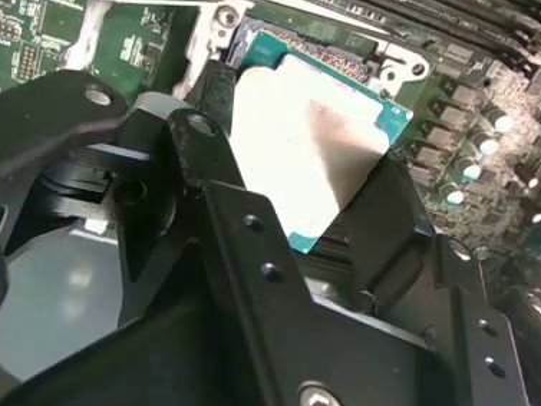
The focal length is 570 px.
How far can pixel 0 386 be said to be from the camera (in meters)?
0.063

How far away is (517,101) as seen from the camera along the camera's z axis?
249mm

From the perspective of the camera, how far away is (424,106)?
24.7 cm

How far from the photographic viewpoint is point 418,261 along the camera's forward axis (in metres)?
0.122

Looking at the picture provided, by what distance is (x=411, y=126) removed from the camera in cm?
25.2

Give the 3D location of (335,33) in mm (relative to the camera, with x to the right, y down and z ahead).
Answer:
(26, -68, 223)

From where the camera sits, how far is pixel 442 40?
22.9 cm

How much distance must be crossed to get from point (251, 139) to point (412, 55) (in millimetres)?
117

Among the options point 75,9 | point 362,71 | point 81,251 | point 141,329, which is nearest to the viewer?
point 141,329

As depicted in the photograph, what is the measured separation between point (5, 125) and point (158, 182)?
0.102 feet

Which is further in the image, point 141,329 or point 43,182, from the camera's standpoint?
point 43,182

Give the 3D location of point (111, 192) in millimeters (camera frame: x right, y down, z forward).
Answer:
(-30, -2, 105)

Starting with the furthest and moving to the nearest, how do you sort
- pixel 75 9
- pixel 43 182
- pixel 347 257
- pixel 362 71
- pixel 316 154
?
pixel 347 257, pixel 362 71, pixel 75 9, pixel 316 154, pixel 43 182

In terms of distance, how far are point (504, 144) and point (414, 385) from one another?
0.670ft

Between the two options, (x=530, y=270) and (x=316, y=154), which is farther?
(x=530, y=270)

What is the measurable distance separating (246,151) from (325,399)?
0.086 metres

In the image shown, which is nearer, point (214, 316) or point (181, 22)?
point (214, 316)

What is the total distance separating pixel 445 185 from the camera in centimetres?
27.0

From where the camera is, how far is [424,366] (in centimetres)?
9.0

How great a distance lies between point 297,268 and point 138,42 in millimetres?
164

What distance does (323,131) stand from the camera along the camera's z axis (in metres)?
0.142

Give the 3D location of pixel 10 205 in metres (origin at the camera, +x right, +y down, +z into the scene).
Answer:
(-0.040, 0.000, 0.087)

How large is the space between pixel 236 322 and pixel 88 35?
0.406ft
